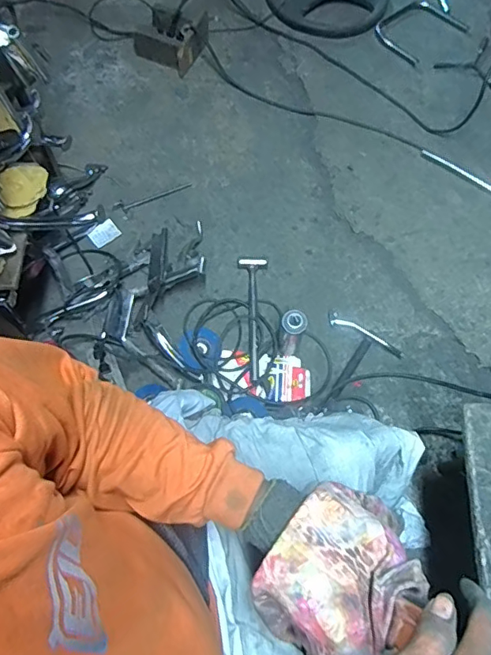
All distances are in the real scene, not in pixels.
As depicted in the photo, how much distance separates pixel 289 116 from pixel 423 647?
1.439 m

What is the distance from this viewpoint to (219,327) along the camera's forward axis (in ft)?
3.969

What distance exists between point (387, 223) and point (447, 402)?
1.601ft

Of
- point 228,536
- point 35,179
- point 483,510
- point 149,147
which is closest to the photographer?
point 228,536

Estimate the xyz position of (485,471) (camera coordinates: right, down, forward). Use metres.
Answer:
(0.339, 0.202, 0.715)

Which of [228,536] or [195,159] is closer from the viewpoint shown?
[228,536]

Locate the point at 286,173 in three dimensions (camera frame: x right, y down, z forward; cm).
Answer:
(11.5, -43.8, 140.9)

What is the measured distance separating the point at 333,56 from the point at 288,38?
17.0 cm

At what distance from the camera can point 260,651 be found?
19.72 inches

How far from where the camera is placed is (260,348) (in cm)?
118.9

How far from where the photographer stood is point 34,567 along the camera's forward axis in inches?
9.69

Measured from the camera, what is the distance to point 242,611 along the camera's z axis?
0.509m

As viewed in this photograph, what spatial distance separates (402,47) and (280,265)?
886mm

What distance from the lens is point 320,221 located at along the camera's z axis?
1.351 m

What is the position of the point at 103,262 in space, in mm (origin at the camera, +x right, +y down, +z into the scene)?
(-364, -167, 1271)

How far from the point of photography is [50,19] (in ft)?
5.244

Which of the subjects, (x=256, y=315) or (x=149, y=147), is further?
(x=149, y=147)

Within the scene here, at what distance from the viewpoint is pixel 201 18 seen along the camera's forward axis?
149.5cm

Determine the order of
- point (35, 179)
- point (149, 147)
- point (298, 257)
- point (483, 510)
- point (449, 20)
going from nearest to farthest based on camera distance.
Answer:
point (483, 510)
point (35, 179)
point (298, 257)
point (149, 147)
point (449, 20)

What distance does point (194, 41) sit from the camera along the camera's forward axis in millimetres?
1522

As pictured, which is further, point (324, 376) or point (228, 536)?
point (324, 376)

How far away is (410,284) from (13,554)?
3.901ft

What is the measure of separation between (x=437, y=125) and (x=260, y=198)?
22.62 inches
